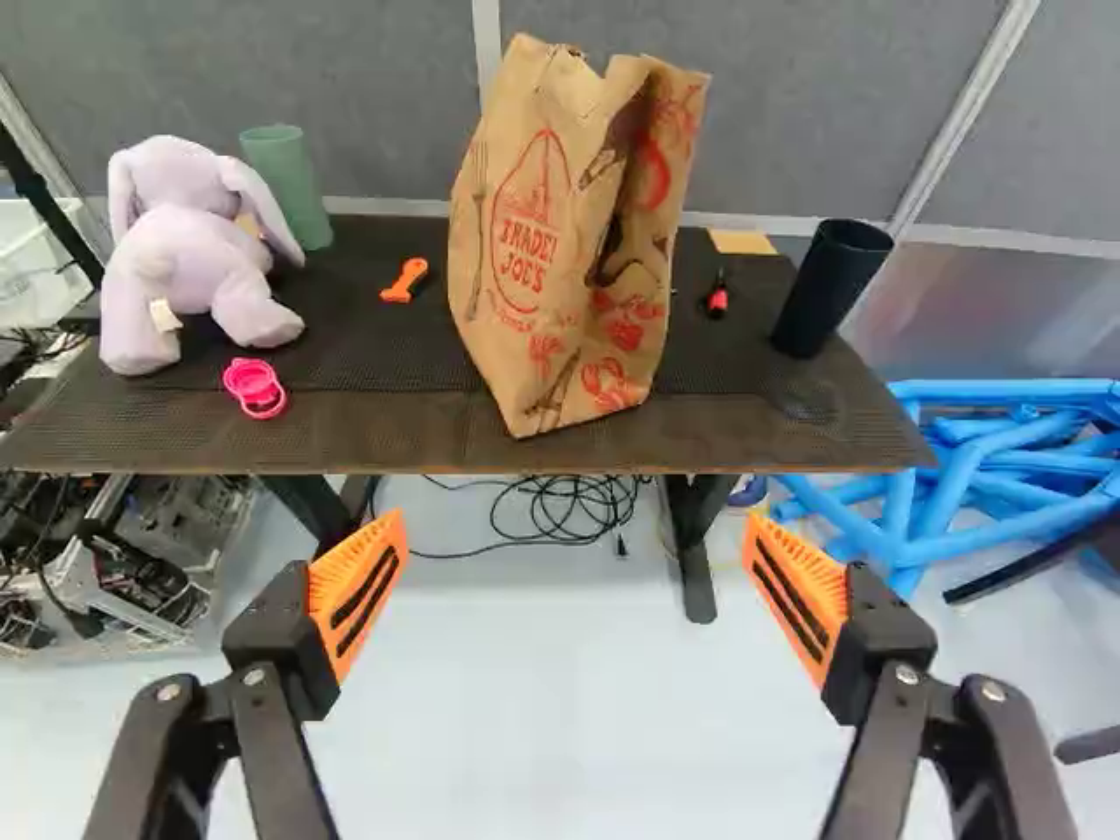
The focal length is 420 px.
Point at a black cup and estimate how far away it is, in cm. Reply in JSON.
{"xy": [849, 249], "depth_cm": 47.9}
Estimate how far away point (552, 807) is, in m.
0.759
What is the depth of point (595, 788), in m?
0.782
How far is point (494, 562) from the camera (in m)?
1.055
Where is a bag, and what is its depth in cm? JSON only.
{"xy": [604, 147], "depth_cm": 28.7}
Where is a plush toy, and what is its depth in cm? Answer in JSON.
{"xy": [184, 261], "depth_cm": 46.9}
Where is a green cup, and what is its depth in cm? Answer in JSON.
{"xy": [273, 149], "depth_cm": 59.8}
